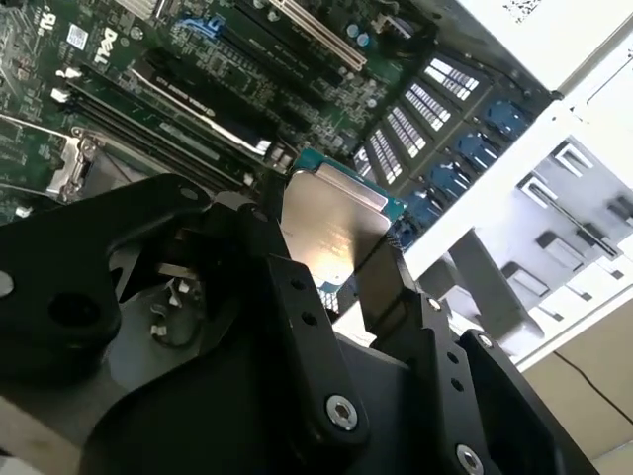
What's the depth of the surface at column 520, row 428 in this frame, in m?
0.090 metres
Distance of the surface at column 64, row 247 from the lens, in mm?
70 millimetres
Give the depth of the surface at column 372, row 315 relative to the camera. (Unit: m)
0.135 metres
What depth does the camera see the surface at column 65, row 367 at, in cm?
5.8 centimetres
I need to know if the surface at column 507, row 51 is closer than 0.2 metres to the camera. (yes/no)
yes
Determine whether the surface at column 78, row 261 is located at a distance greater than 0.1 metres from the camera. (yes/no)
no
